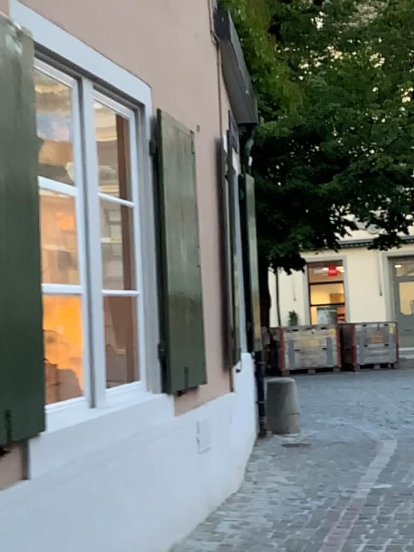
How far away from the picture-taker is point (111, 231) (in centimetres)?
491

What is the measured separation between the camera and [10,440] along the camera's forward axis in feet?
11.7

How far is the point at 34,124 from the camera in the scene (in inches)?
155

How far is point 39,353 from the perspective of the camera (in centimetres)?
397
